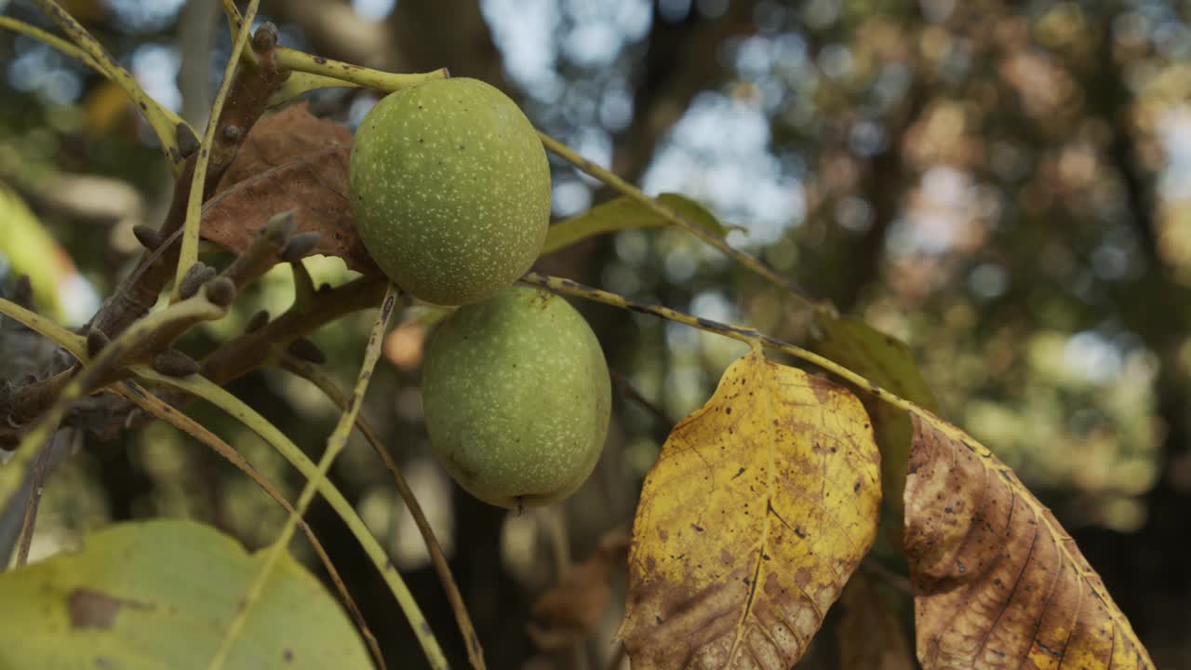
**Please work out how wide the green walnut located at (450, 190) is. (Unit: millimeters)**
41 millimeters.

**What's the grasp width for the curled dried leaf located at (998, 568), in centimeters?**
3.8 centimeters.

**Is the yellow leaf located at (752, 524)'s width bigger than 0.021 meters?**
Yes.

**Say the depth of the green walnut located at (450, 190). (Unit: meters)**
0.263 meters.

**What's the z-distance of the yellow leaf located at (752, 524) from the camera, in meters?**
0.266 meters.

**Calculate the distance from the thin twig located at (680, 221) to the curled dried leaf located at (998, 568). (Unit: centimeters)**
10.9 centimeters.

